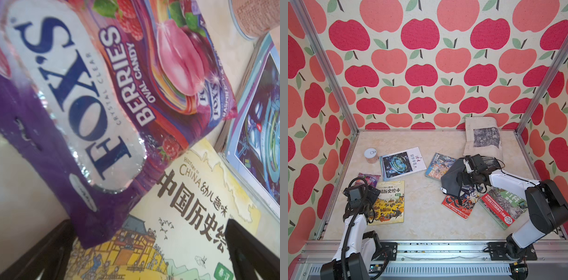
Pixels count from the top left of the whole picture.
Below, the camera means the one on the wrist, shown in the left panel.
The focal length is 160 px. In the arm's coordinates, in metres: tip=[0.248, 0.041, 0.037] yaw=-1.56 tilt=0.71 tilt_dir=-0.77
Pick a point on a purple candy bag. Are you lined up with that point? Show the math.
Purple candy bag: pixel (73, 97)
Going straight down, the gripper lands at: (131, 209)
Gap right in the image ≈ -0.042 m
Gap up in the image ≈ 0.068 m
Image right, in the arm's axes = (cos(yaw), sin(yaw)) = (cos(-1.56), sin(-1.56)) = (0.011, -1.000)
Image up, in the arm's axes = (-sin(yaw), cos(yaw)) = (1.000, 0.011)
Move = gap right × image right + gap up × image up = -0.042 × (0.011, -1.000) + 0.068 × (1.000, 0.011) = (0.068, 0.043) m
Target = tip + move = (0.248, 0.041) + (0.068, 0.043) = (0.316, 0.084) m
Length of the move = √(0.068² + 0.043²) = 0.080 m
Lined up (within 0.02 m)? 0.080 ≥ 0.02, so no
